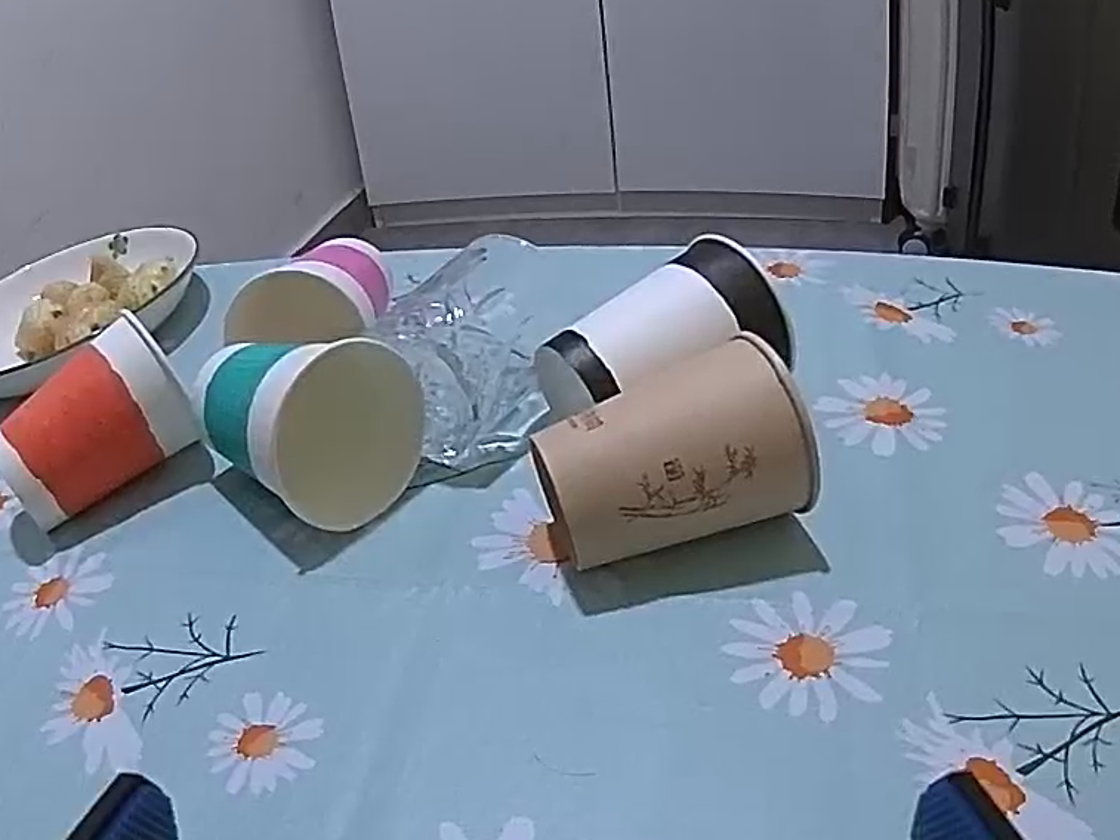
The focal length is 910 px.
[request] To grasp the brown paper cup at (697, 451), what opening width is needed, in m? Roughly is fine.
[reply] About 0.06 meters.
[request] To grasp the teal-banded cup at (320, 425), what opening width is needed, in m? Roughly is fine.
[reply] About 0.09 meters.
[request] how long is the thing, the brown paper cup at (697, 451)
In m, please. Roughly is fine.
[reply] About 0.09 meters.
